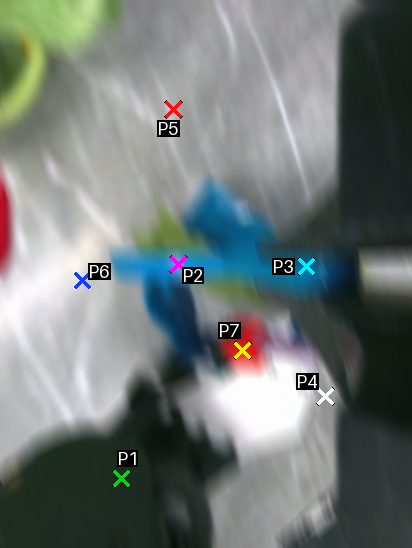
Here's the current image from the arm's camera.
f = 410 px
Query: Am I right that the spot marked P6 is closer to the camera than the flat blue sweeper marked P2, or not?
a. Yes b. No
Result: b
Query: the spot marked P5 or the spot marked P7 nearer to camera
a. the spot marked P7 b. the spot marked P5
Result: a
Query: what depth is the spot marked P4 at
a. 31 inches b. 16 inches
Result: b
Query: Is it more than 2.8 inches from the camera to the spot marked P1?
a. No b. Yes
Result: b
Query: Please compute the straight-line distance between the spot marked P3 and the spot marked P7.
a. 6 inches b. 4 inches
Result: b
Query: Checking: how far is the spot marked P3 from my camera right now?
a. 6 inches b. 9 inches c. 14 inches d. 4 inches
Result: d
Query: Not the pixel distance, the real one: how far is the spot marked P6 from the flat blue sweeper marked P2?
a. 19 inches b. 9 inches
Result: b
